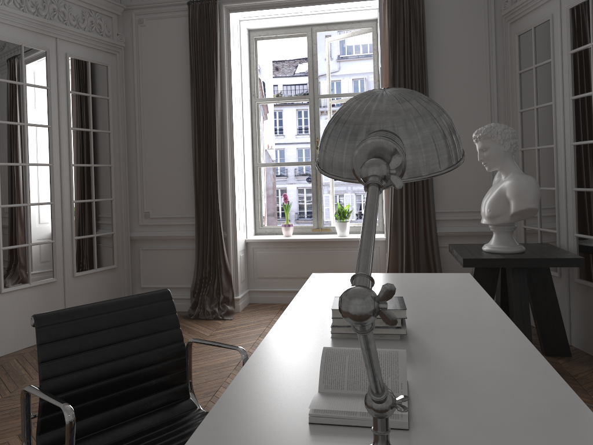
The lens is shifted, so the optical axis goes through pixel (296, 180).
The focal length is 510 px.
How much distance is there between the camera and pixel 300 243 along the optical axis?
5404mm

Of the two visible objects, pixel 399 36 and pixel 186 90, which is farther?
pixel 186 90

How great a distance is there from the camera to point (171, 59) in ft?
17.3

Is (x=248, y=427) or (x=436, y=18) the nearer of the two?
(x=248, y=427)

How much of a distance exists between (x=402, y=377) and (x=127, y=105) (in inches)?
186

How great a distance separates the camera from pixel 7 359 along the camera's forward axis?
393 cm

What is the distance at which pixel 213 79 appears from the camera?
513 cm

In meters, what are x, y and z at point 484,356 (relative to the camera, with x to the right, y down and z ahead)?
(0.58, 0.54, 1.57)

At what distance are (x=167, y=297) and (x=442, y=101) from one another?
3669mm

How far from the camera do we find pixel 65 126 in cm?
460

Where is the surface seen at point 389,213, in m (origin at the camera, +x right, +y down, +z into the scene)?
(0.87, 0.30, 4.78)

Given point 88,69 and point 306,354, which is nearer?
point 306,354

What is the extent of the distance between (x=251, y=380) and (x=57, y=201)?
3670 mm

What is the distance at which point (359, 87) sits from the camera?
8.45 meters

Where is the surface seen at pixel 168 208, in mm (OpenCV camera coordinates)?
(-1317, 282, 5280)

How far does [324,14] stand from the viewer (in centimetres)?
534

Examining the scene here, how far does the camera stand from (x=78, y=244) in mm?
4700

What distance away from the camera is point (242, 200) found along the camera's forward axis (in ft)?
17.7

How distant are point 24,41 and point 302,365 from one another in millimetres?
3934

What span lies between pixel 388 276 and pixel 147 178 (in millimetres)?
3250

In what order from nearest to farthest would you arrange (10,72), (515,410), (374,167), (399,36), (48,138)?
(374,167) < (515,410) < (10,72) < (48,138) < (399,36)

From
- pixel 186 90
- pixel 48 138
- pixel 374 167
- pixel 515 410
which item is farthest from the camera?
pixel 186 90

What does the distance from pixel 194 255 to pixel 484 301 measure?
3.53 m
